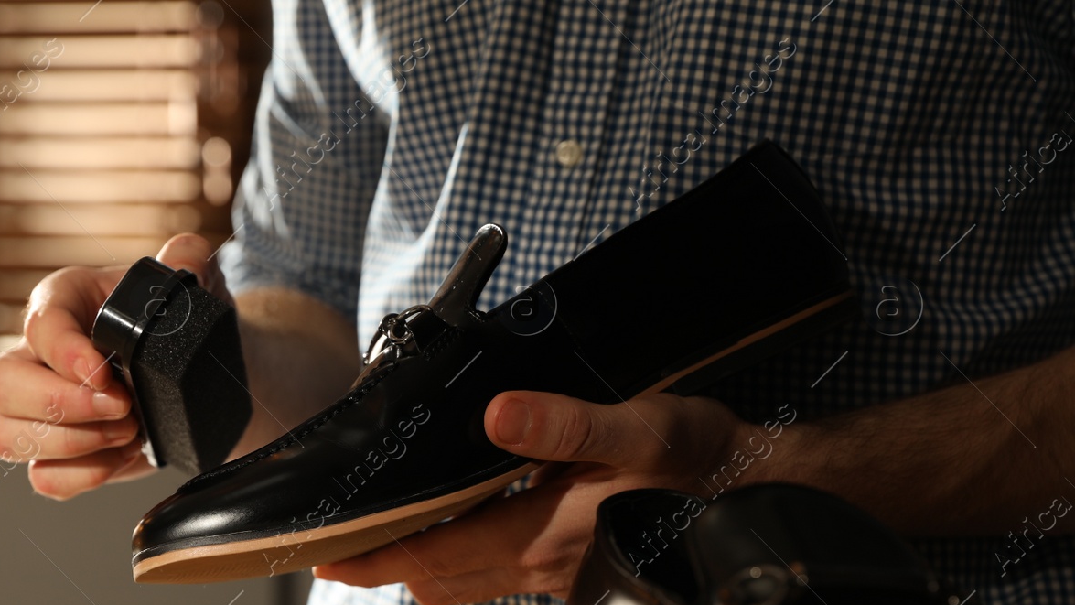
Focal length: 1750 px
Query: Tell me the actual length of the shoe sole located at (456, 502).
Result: 295 mm
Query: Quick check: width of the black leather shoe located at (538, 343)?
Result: 88 mm
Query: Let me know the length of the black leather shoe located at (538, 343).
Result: 304 mm
